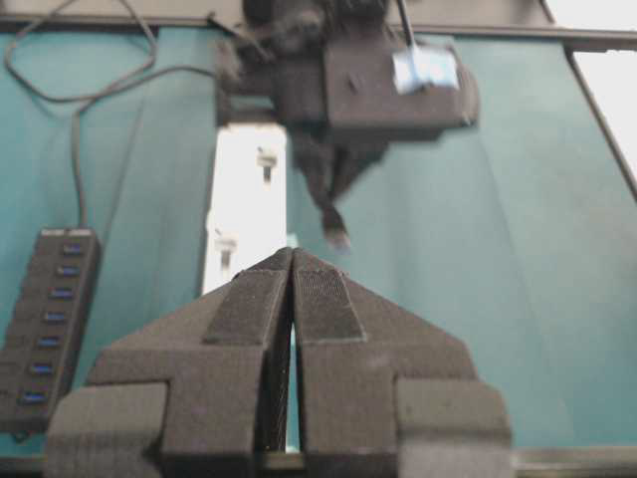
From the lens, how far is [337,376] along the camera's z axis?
84mm

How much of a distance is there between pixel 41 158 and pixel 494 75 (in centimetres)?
41.7

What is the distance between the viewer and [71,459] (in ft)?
0.25

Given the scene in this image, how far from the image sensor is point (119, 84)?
58.8 centimetres

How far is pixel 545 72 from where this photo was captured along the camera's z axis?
617 millimetres

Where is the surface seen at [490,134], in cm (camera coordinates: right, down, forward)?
(17.8, -8.3, 59.7)

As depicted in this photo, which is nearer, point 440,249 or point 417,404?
point 417,404

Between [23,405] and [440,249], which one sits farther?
[440,249]

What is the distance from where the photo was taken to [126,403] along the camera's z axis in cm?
8.1

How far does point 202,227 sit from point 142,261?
56 mm

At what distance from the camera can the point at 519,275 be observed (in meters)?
0.51

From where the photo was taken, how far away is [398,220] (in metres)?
0.55

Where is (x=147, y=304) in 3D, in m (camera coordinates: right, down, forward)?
(-0.105, 0.056, 0.484)

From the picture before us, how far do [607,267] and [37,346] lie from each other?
42.3cm

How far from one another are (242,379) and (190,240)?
451 millimetres

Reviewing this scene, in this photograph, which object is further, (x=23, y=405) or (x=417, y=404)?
(x=23, y=405)

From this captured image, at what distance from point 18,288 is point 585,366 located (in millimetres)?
410

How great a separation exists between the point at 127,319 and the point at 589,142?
0.42m

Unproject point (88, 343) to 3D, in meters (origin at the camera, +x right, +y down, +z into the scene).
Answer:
(-0.141, 0.080, 0.461)

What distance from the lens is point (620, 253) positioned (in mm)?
520

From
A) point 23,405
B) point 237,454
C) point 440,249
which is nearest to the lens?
point 237,454

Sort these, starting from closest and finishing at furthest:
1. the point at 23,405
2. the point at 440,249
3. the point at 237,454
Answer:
the point at 237,454
the point at 23,405
the point at 440,249

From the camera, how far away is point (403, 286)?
0.50m
